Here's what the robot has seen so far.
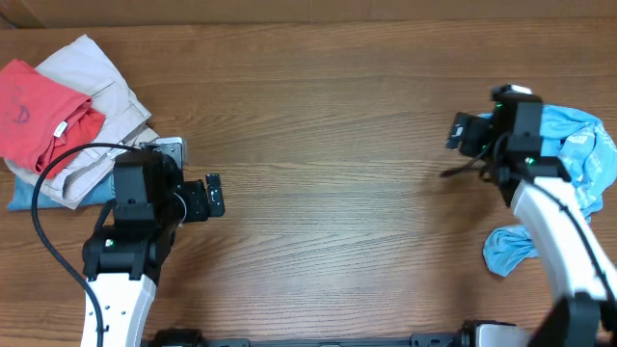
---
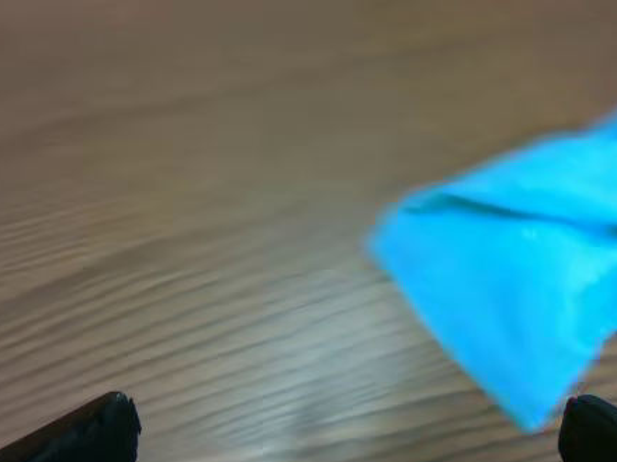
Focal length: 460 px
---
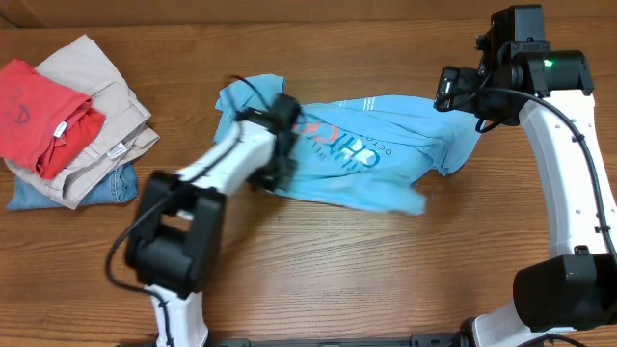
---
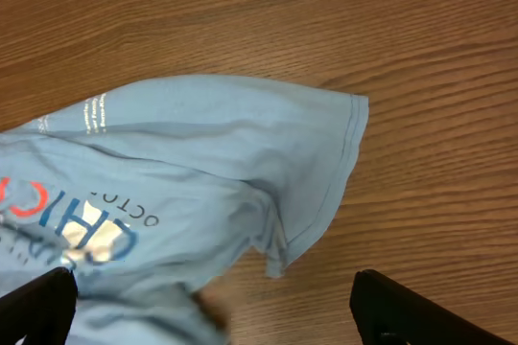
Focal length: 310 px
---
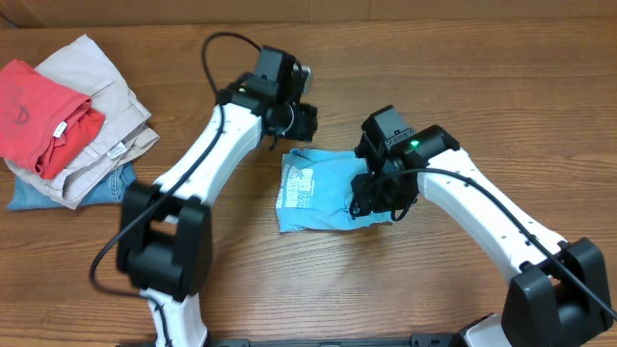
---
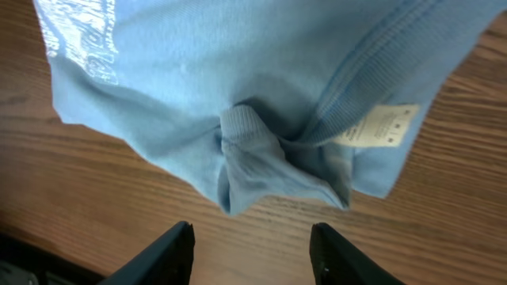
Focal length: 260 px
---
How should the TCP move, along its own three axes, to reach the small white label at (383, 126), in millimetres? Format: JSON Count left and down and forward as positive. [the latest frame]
{"left_mm": -71, "down_mm": -22, "forward_mm": 57}
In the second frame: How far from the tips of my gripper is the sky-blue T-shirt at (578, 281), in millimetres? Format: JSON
{"answer_mm": 175}
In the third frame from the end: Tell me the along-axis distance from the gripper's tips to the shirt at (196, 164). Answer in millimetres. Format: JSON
{"answer_mm": 209}
